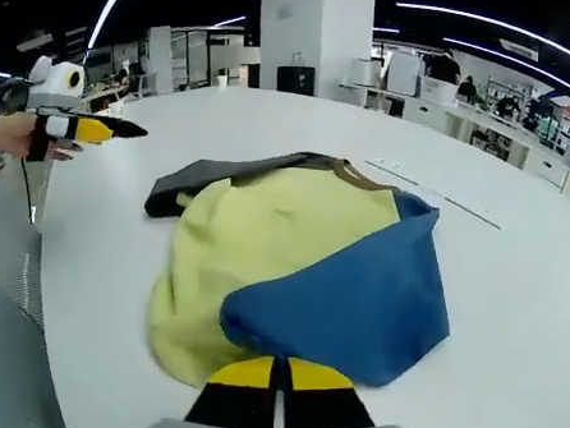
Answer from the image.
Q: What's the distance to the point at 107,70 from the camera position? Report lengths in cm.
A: About 460.7 cm from the camera.
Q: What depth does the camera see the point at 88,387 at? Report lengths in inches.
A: Its depth is about 5.1 in.
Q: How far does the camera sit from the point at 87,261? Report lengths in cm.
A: Approximately 24.4 cm.
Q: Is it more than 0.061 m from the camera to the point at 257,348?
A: Yep.
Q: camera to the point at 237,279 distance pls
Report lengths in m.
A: I'd estimate 0.194 m.
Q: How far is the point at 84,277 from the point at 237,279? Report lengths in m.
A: roughly 0.180 m
